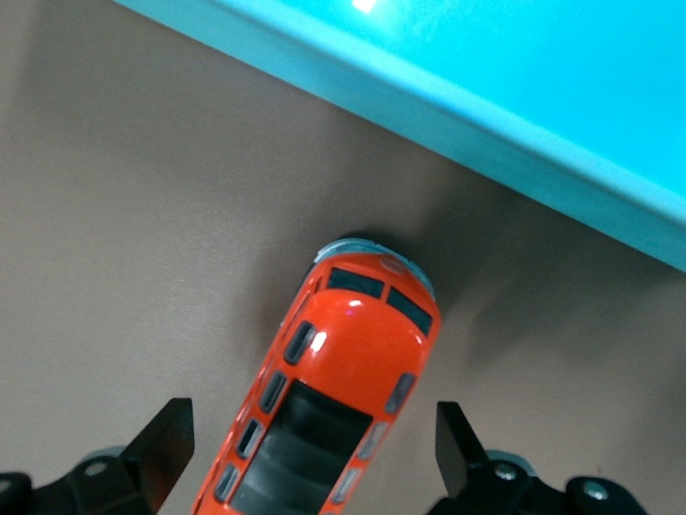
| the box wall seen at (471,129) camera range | 3.6 in |
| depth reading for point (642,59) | 6.2 in |
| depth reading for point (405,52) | 6.3 in |
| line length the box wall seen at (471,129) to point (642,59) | 4.7 in |
